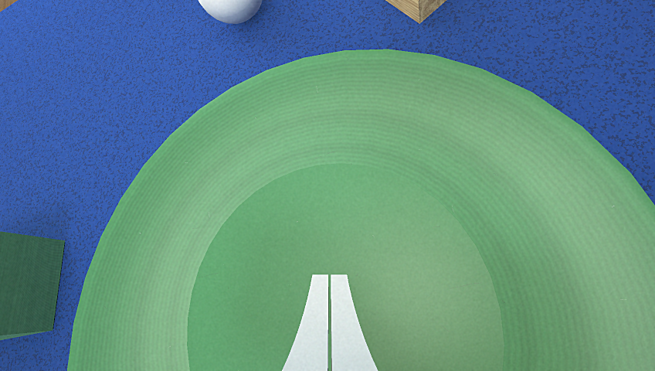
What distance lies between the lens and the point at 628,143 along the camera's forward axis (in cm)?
12.4

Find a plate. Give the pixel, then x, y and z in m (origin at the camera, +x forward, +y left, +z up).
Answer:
[388, 203], at (0.141, -0.026, -0.008)

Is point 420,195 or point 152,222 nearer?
point 420,195

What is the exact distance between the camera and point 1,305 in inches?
6.34

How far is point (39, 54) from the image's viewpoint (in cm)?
27.2

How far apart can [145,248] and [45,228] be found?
0.10 meters

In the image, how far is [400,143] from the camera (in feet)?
0.47

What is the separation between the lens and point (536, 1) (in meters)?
0.15

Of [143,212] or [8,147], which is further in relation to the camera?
[8,147]

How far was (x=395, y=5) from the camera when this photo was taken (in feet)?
0.57

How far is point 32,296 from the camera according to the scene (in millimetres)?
174

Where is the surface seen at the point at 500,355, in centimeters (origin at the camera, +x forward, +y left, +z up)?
(11.3, -6.0, -5.9)

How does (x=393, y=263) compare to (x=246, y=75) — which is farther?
(x=246, y=75)

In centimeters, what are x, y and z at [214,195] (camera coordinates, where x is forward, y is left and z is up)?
(16.5, 5.7, -0.5)

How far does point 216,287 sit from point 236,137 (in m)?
0.07

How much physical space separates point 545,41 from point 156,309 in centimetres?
21.6

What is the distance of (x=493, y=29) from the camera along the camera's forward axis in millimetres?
155
